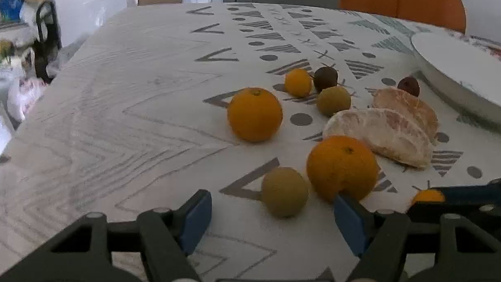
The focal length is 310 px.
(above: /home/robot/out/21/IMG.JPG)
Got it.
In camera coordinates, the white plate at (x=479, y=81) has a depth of 362 mm.
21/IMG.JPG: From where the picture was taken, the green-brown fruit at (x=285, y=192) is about 159 mm away.
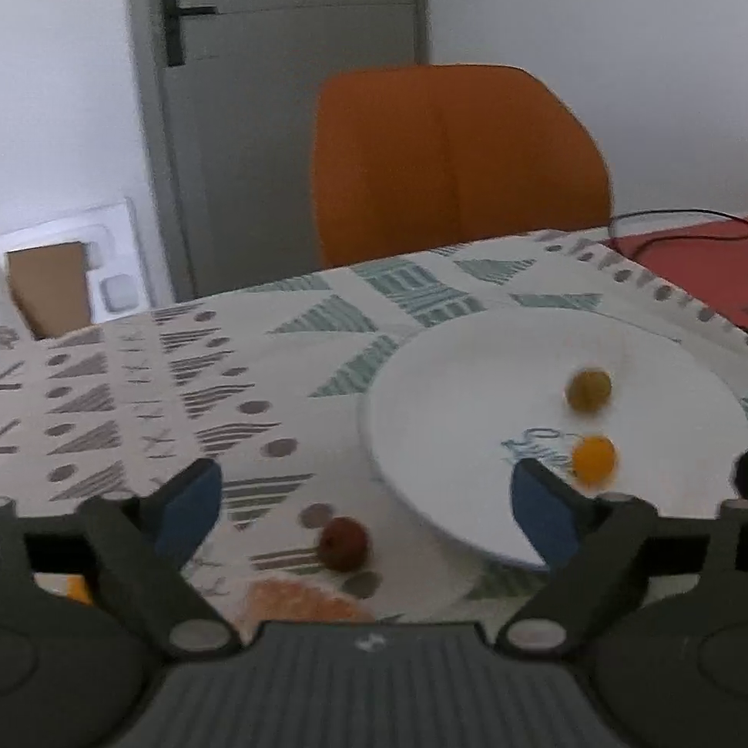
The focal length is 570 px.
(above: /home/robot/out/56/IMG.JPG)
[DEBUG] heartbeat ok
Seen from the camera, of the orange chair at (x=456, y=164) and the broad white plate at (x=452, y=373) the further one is the orange chair.
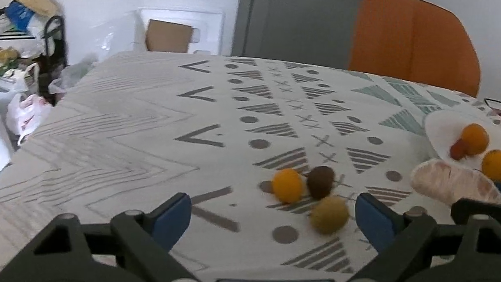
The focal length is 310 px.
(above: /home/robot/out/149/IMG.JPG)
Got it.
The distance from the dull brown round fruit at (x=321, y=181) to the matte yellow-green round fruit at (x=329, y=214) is 36 mm.
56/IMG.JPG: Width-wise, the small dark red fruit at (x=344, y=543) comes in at 24 mm.
